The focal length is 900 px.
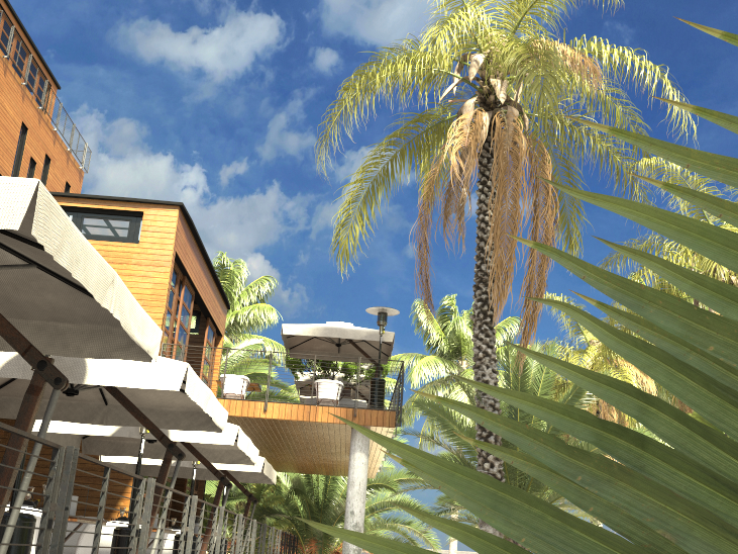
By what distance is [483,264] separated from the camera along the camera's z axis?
14.6m

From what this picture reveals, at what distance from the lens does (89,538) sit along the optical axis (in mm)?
8023

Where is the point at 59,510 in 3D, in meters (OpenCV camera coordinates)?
(-1.37, 1.03, 3.98)

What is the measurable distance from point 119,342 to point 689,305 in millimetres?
5518

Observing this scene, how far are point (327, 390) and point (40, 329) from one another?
1325 centimetres

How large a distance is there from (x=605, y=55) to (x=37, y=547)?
41.9 feet

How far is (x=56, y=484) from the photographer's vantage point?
4.09 meters

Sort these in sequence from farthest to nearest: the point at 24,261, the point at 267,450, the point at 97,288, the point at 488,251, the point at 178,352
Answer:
the point at 267,450 → the point at 178,352 → the point at 488,251 → the point at 24,261 → the point at 97,288

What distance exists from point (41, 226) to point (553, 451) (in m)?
3.26

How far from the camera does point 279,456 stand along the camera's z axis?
77.9ft

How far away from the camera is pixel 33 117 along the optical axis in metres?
31.8

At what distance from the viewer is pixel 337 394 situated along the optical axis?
18733 millimetres

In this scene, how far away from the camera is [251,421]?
17.5 meters

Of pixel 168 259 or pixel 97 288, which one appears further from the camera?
pixel 168 259

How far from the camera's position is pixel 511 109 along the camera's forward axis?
15212 mm

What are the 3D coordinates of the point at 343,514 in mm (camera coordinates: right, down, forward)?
(-826, 7777, 29351)

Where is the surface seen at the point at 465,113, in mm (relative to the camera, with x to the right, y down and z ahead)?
(1646, -2766, 15186)

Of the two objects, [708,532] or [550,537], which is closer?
[708,532]

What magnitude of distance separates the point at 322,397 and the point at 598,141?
7590 millimetres

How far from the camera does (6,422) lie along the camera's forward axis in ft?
54.8

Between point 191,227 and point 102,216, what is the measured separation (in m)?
1.92

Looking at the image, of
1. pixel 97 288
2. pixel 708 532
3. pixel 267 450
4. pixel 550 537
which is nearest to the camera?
pixel 708 532
